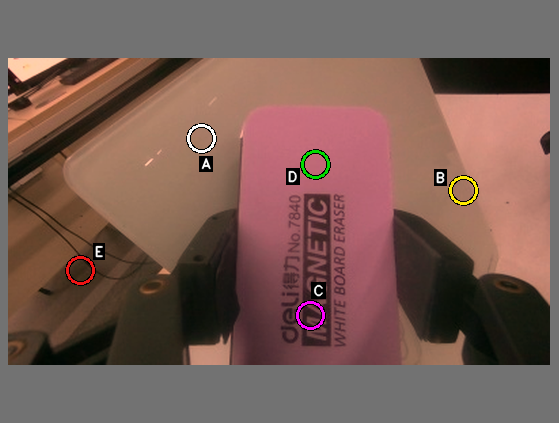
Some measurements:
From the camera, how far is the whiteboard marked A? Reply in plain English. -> It's roughly 0.115 metres from the lens.
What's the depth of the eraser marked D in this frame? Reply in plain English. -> That's 0.085 metres.
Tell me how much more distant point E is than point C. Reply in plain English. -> 1.416 metres behind.
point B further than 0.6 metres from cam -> No
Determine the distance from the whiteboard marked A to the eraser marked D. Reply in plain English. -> Around 0.053 metres.
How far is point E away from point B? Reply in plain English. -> The distance is about 1.729 metres.
